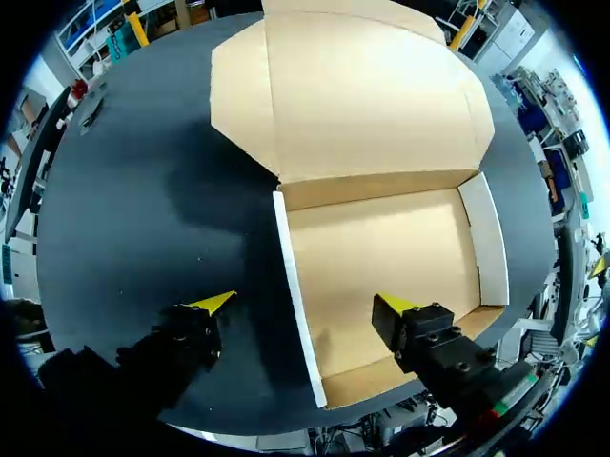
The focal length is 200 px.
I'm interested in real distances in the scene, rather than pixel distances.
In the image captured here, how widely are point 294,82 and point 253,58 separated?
0.033 metres

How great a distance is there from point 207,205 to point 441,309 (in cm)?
16.7

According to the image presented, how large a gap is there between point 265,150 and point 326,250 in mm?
81

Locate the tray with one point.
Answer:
(381,257)

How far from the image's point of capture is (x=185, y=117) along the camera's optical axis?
16.3cm

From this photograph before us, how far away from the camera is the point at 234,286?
0.445 feet

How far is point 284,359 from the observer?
0.415 feet

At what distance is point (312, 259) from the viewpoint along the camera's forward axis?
0.142 meters

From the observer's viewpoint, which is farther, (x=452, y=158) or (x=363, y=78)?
(x=452, y=158)

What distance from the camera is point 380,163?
11.6 cm

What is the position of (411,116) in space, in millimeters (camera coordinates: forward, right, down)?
(112, 73, -75)

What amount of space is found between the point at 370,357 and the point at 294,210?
5.20 inches

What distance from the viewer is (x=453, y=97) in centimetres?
11.3

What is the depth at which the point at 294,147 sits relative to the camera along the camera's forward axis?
107mm

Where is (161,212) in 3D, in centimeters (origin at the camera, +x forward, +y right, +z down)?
(14.1, -12.5, -0.9)

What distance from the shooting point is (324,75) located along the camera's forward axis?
9.9 centimetres

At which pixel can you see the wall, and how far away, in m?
[295, 295], 0.094 m

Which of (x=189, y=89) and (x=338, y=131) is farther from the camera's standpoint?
(x=189, y=89)

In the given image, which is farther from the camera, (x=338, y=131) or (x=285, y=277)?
(x=285, y=277)
